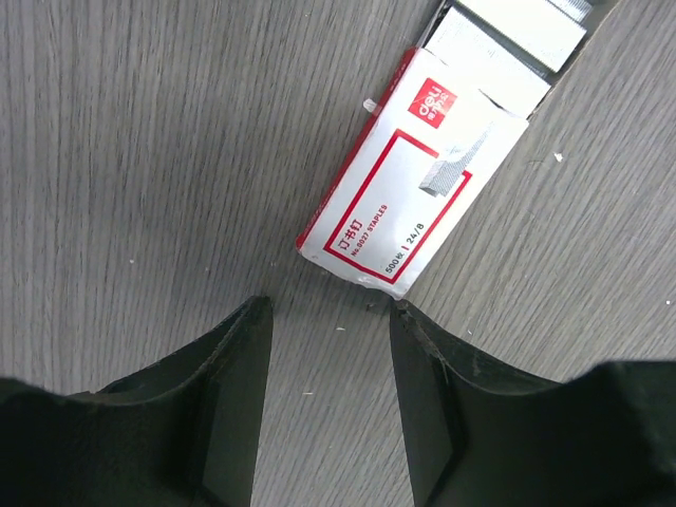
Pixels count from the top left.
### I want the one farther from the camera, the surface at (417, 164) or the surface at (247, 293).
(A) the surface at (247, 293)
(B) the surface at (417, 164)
(A)

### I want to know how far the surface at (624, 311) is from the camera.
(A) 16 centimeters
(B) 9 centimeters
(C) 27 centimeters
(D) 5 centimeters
(A)

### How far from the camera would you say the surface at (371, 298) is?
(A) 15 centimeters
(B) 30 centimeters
(A)

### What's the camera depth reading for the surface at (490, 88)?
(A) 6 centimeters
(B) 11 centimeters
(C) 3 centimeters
(B)

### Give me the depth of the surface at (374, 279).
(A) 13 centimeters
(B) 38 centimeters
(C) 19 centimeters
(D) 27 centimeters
(A)

